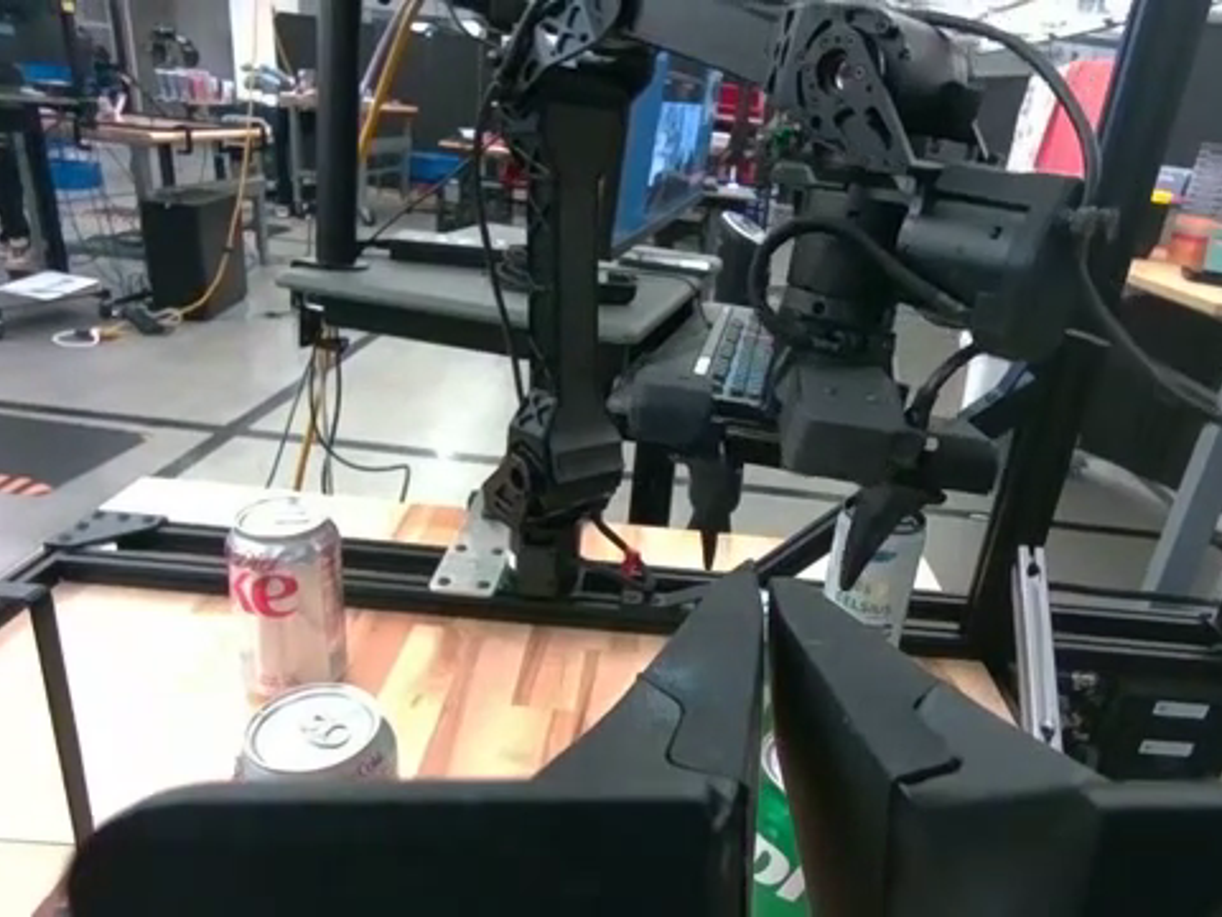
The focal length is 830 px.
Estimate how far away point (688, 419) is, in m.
0.403
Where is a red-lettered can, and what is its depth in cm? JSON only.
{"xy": [283, 546], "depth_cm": 49.3}
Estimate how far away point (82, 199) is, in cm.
434.7
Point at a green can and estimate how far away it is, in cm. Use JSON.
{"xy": [775, 867], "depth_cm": 35.4}
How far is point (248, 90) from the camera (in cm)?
447.3
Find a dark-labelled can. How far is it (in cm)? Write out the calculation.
Location: (316, 734)
Edge pixels: (244, 734), (392, 730)
Apparent size = √((392 - 244)² + (734 - 730)²) = 148 px
Real size ≈ 5.9 cm
Depth = focal length × real size / apparent size = 830 × 5.9 / 148 = 33.1 cm
